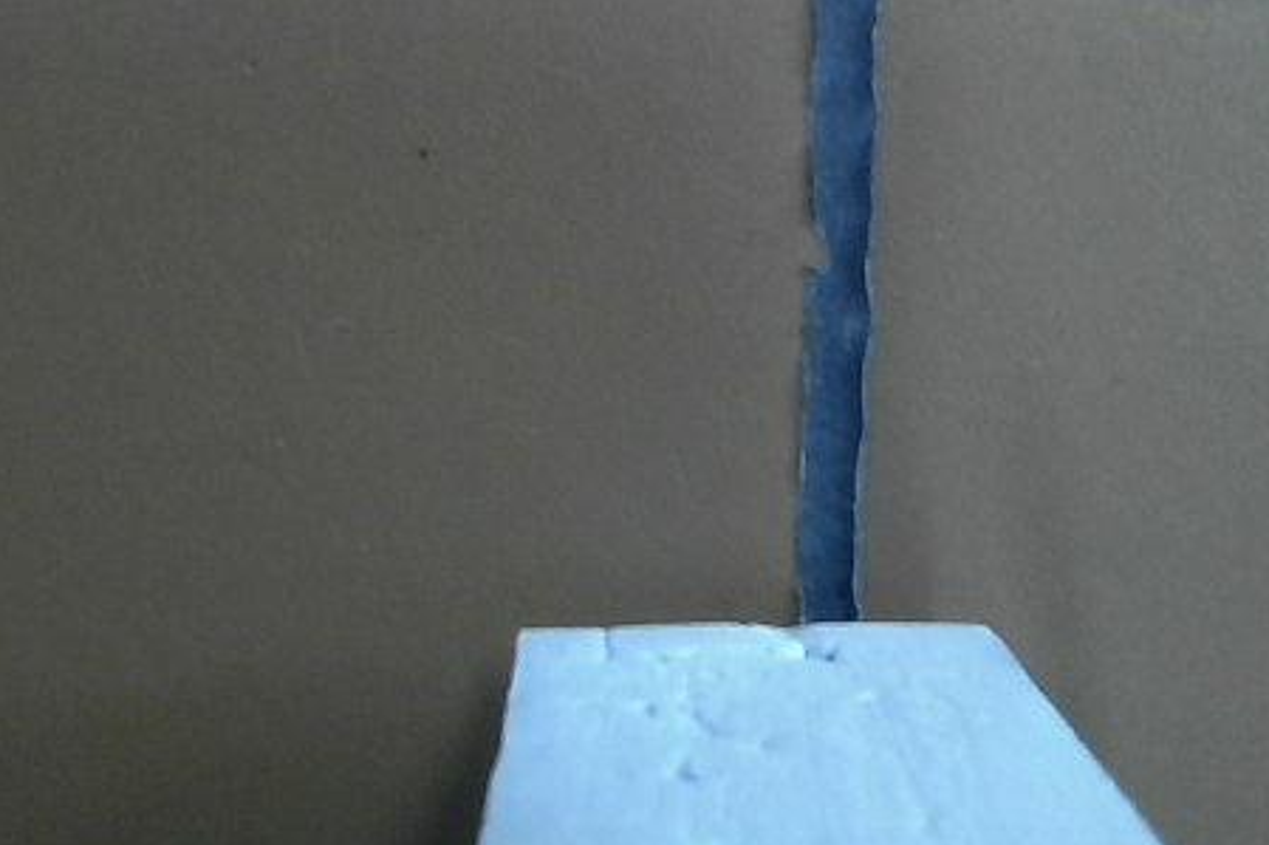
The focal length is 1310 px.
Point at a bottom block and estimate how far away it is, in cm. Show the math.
Pixel: (702, 781)
Edges: (493, 784), (1112, 784)
Apparent span = 1112 - 493 = 619 px
True span ≈ 5.9 cm
Distance = focal length * true span / apparent span = 1310 * 5.9 / 619 = 12.5 cm
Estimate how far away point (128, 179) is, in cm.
18.1
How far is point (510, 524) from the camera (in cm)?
18.1
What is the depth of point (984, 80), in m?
0.185
